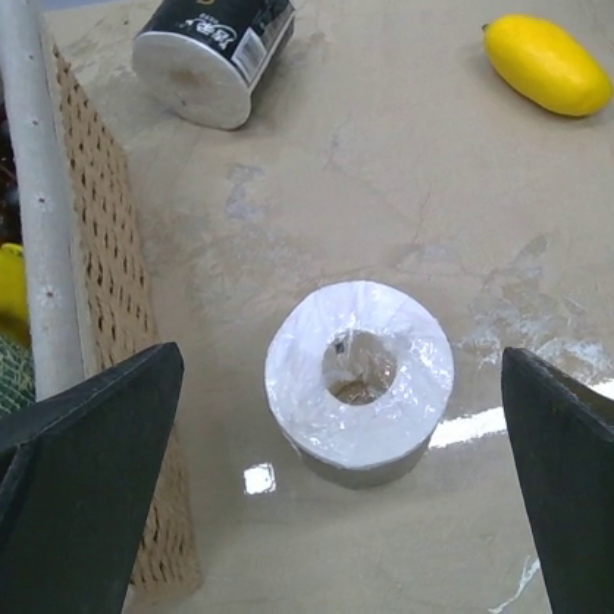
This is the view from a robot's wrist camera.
Input: If you reflected this image in a mirror held along its side edge, would the reflection show the black roll to the right or left of the yellow fruit @ (548, 63)?
(a) left
(b) right
Output: b
Input: If someone blew on the yellow fruit @ (548, 63) from the side facing the middle of the photo, which way would it drift in the image, right or left?
(a) left
(b) right
Output: b
Input: Which side edge of the frame is the black roll farthest from: right or left?
(a) right
(b) left
Output: a
